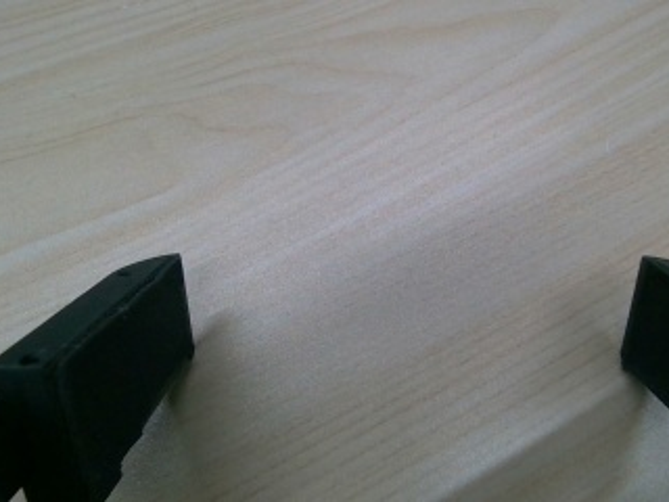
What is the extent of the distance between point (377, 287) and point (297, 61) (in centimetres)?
7.6

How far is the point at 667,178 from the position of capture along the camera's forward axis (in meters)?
0.110

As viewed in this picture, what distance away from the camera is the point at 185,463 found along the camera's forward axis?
91 millimetres

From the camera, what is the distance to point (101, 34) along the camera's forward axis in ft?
0.480

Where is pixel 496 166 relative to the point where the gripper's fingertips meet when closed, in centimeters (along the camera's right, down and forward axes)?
(2.4, -2.9, 0.4)

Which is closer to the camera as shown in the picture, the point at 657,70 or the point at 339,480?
the point at 339,480

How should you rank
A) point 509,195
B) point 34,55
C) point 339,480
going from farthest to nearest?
point 34,55
point 509,195
point 339,480

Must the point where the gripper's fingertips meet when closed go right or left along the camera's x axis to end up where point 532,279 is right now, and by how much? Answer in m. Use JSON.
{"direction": "right", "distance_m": 0.028}

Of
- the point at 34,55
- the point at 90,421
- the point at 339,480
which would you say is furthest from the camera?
the point at 34,55

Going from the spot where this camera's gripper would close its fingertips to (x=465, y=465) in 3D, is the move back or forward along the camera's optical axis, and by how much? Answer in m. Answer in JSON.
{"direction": "back", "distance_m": 0.025}

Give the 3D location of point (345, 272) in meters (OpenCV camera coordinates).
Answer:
(0.003, 0.005, 0.106)

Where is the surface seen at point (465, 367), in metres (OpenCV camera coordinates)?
(0.028, 0.025, 0.095)

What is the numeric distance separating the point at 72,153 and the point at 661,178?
0.156 meters

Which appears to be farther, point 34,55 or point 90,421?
point 34,55

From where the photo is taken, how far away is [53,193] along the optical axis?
4.75 inches

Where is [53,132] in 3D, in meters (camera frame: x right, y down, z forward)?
(-0.077, -0.033, 0.130)

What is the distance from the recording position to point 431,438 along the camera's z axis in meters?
0.089

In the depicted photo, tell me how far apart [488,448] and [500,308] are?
0.030m

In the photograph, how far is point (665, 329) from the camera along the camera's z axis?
0.229 ft

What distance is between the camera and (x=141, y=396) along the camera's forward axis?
0.244 ft

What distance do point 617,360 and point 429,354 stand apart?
40 mm

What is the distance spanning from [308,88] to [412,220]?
52 millimetres

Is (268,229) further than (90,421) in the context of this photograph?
Yes

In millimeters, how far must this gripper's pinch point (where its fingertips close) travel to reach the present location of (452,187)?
26

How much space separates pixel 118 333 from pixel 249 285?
39 mm

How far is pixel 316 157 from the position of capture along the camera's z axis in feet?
0.395

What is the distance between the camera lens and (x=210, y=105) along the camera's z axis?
0.428 ft
